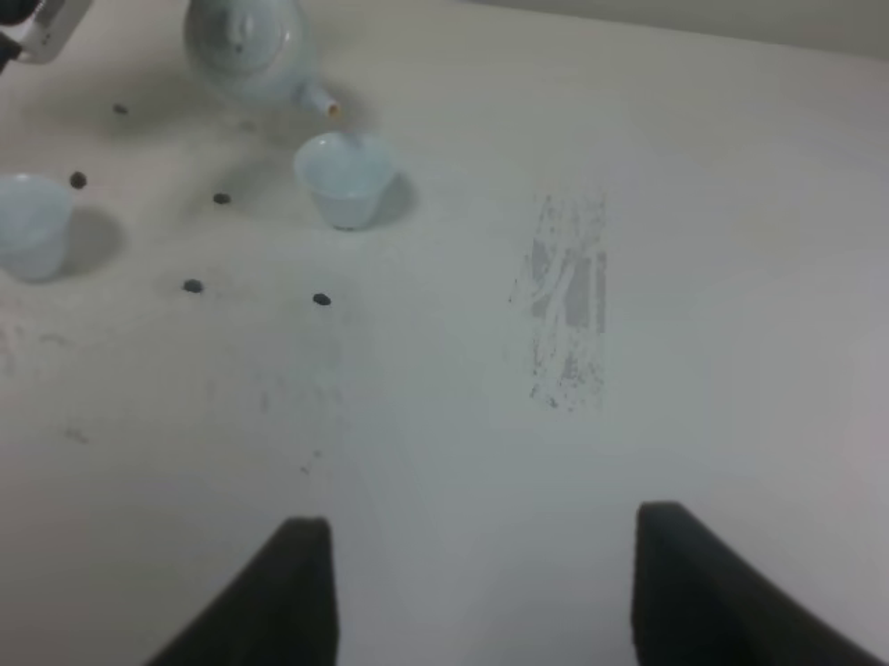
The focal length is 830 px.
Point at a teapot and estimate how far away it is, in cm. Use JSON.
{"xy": [247, 47], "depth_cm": 44.5}
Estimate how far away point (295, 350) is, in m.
0.429
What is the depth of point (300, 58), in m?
0.460
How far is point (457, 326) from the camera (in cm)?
44.3
